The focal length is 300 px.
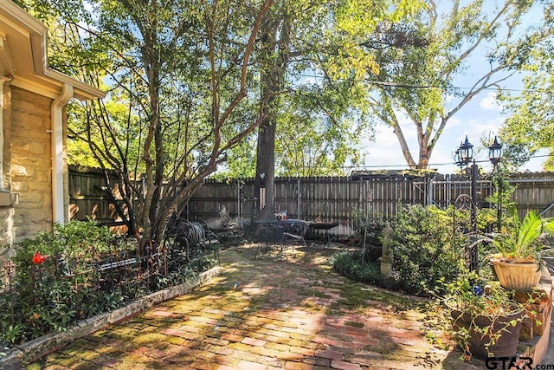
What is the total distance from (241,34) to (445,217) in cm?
404

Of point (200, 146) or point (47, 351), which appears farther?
point (200, 146)

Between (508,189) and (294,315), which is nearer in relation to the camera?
(294,315)

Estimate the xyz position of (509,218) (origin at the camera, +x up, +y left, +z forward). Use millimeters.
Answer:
(-569, -3920, 5074)

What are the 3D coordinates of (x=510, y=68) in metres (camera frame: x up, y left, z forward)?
(4.49, -8.95, 11.55)

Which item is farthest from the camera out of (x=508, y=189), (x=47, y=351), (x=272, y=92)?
(x=508, y=189)

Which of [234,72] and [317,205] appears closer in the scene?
[234,72]

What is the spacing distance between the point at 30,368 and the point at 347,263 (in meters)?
4.14

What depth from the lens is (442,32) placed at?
12.2 metres

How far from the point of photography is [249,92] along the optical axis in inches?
227

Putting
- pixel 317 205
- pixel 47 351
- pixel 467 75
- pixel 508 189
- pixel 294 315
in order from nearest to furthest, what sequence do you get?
pixel 47 351 → pixel 294 315 → pixel 508 189 → pixel 317 205 → pixel 467 75

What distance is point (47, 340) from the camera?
2379 mm

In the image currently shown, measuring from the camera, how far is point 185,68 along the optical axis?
14.5 ft

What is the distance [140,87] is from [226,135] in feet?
8.84

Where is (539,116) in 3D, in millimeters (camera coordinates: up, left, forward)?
(2625, -10084, 11547)

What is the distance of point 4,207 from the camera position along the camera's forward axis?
297cm

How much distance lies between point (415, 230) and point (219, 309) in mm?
2778

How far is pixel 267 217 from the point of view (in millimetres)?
8789

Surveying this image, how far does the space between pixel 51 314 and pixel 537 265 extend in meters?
4.14

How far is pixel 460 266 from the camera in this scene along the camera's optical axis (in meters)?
3.47

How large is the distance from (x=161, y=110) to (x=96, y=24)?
4.80 feet

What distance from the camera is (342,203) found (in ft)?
29.3

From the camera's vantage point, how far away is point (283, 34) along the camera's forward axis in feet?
15.6
